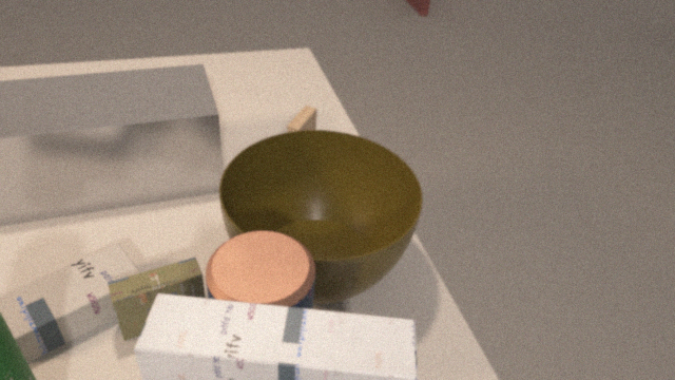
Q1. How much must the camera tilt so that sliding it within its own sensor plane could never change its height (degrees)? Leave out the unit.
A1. 50

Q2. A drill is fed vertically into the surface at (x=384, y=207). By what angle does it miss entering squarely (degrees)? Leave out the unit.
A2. 67

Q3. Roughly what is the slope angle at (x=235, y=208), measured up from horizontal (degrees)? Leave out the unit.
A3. 73

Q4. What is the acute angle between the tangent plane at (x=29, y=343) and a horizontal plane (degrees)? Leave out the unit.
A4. 90

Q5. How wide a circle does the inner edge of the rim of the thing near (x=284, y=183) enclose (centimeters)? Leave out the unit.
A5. 16

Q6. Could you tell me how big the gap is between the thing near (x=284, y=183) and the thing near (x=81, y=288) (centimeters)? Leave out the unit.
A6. 7

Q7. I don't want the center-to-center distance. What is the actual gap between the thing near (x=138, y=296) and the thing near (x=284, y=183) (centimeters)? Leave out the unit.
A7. 3

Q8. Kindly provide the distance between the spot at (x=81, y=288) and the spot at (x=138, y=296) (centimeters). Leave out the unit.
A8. 6

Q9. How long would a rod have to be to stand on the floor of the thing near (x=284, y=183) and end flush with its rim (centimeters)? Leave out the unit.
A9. 9

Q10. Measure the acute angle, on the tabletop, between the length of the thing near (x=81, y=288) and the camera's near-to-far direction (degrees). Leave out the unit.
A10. 46

